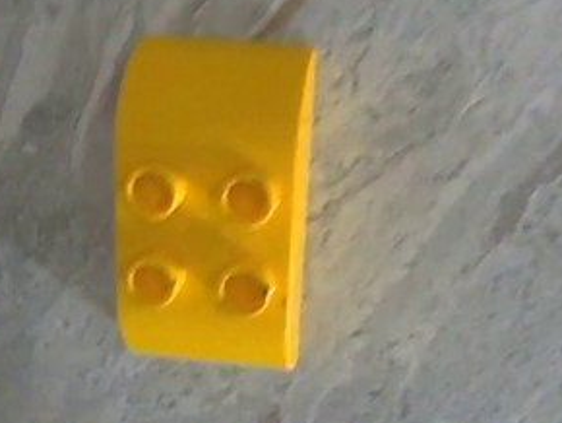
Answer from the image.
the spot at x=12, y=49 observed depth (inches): 5.8
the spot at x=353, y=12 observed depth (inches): 5.4
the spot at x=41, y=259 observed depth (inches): 6.3
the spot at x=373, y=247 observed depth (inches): 5.8
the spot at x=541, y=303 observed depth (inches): 5.8
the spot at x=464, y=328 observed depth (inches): 5.9
